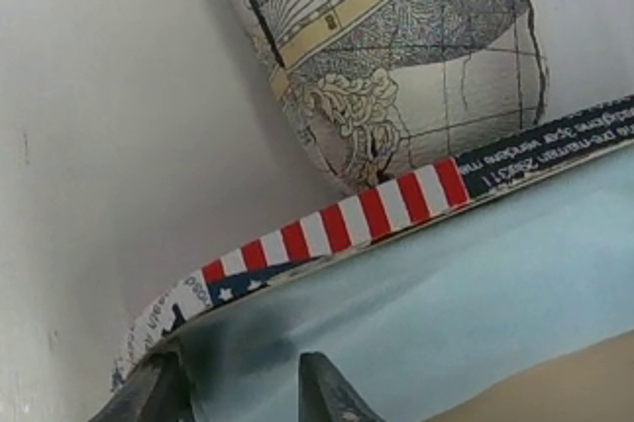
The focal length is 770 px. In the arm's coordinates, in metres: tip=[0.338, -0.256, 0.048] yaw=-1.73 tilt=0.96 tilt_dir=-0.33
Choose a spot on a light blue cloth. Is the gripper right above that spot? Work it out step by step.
Light blue cloth: pixel (574, 262)
Where the gripper would land: (235, 370)
Error right in the image ≈ 0.080 m
Error up in the image ≈ 0.022 m
Image right, in the arm's axes = (cos(yaw), sin(yaw)) = (cos(-1.73), sin(-1.73)) = (-0.159, -0.987)
Image up, in the arm's axes = (-sin(yaw), cos(yaw)) = (0.987, -0.159)
Move = error right × image right + error up × image up = 0.080 × (-0.159, -0.987) + 0.022 × (0.987, -0.159) = (0.009, -0.082) m
Target = tip + move = (0.338, -0.256) + (0.009, -0.082) = (0.347, -0.338) m
Distance to move = √(0.009² + (-0.082)²) = 0.082 m
Lined up (within 0.02 m)? 0.082 ≥ 0.02, so no
